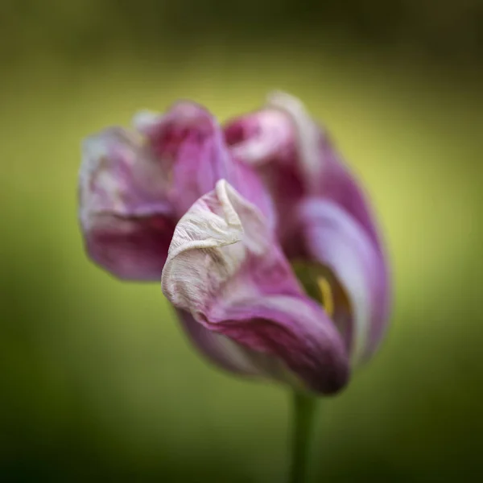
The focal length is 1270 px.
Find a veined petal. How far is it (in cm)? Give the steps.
Position in the image: (250, 290)
Opposite edges: (184, 216), (339, 388)
Apparent size = sqrt((339 - 184)^2 + (388 - 216)^2) = 232 px
True size ≈ 4.0 cm
Distance from the camera = focal length * true size / apparent size = 1270 * 4.0 / 232 = 21.9 cm
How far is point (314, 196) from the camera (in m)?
0.251
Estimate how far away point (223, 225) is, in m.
0.207
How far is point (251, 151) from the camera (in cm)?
24.3
